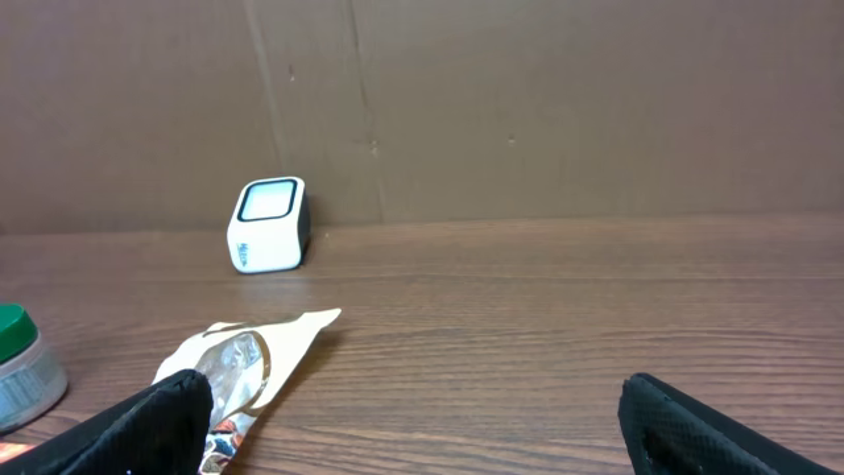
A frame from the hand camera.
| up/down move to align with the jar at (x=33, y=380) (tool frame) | 0.176 m down. |
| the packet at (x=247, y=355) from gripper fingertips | 0.283 m. |
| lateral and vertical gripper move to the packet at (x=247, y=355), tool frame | 0.136 m to the left; 0.154 m down. |
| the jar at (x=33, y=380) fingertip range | 0.402 m. |
